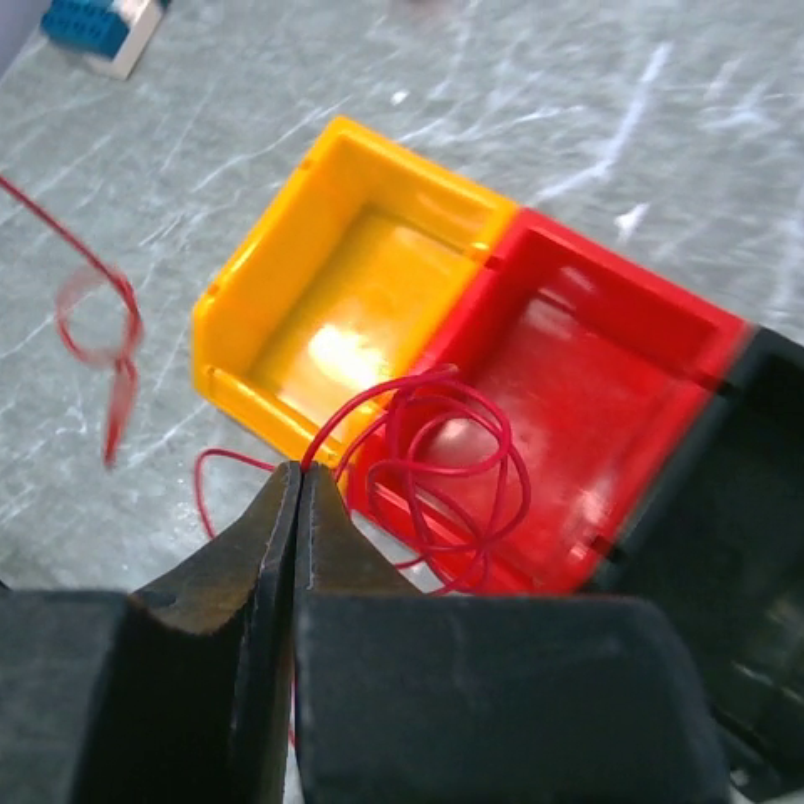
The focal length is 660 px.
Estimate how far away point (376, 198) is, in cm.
42.5
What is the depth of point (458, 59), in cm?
45.1
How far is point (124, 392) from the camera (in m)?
0.461
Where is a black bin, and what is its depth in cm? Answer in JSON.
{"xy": [737, 540], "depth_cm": 34.6}
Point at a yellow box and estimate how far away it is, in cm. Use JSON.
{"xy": [372, 238], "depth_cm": 43.5}
